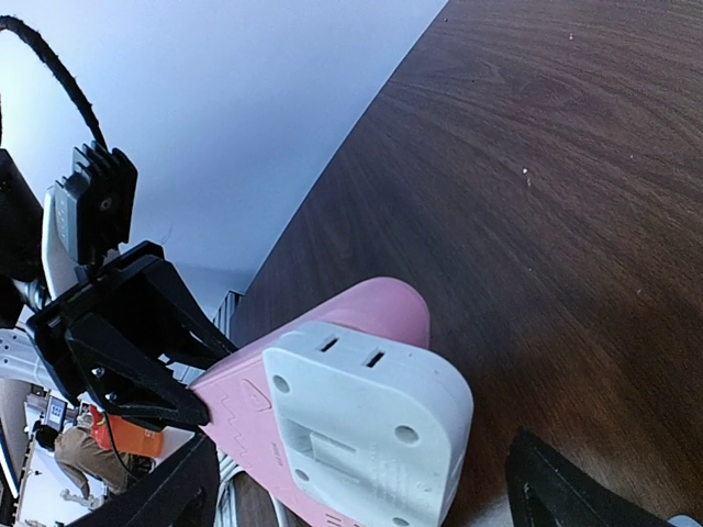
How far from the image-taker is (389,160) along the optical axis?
0.331 meters

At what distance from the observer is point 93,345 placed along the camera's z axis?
0.471ft

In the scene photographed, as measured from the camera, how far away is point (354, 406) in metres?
0.074

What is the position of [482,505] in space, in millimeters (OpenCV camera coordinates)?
(59, 114, 141)

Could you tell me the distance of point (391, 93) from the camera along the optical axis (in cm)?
38.6

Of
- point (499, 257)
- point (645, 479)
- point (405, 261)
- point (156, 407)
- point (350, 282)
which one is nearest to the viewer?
point (645, 479)

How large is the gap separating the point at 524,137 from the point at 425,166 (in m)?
0.092

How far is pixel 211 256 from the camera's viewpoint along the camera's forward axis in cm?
54.6

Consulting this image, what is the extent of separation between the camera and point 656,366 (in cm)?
10.6

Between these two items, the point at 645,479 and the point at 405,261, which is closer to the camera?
the point at 645,479

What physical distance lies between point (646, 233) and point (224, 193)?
18.81 inches

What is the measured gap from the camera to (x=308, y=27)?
0.389m

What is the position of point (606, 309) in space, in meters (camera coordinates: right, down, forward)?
(0.106, 0.020, 0.133)

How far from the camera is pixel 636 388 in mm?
110

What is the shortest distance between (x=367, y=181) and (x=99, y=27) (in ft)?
1.316

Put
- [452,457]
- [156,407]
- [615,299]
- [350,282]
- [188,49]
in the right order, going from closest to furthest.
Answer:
[452,457], [615,299], [156,407], [350,282], [188,49]

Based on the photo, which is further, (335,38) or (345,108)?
(345,108)

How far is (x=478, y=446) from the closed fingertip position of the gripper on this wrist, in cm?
9.5

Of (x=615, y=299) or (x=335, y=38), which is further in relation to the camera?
(x=335, y=38)

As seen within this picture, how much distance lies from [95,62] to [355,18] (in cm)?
34.0

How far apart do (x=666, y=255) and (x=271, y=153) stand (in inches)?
17.44

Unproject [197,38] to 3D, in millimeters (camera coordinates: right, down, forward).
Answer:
(-198, -275, 376)

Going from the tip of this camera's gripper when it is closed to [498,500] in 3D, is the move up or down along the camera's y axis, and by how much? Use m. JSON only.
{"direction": "down", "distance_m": 0.054}

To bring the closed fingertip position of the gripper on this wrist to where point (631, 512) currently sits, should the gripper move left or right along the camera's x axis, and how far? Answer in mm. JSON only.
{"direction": "right", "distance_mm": 51}

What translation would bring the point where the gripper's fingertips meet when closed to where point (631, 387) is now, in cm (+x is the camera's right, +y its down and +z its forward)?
(10.5, -0.5, 2.0)

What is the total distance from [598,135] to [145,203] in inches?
20.81

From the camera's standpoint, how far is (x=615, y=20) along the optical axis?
0.535ft
